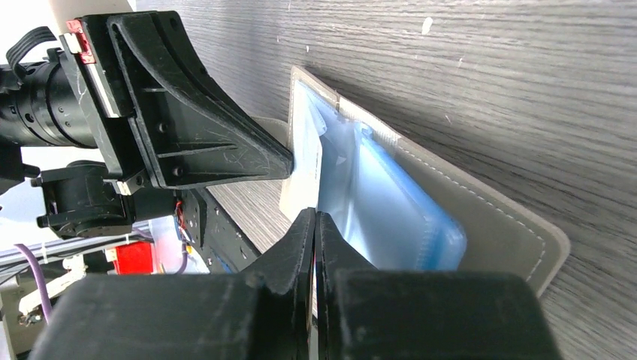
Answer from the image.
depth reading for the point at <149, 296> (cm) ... 3.2
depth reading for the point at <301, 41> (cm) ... 19.2
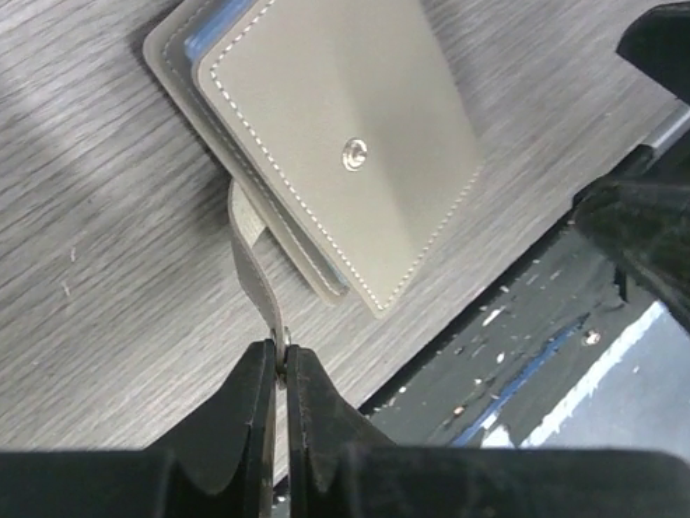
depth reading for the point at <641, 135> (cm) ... 32.2
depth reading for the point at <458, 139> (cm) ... 20.9
